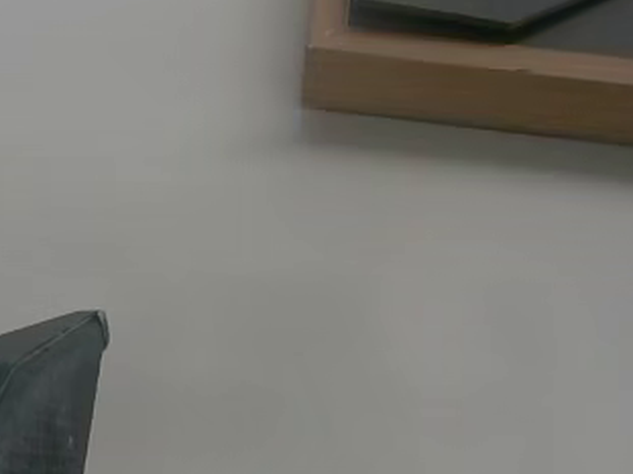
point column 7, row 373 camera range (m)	0.071
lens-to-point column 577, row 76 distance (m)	0.195
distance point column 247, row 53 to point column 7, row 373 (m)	0.163
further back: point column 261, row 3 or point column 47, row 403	point column 261, row 3
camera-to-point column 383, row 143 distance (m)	0.206
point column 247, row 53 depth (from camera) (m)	0.221
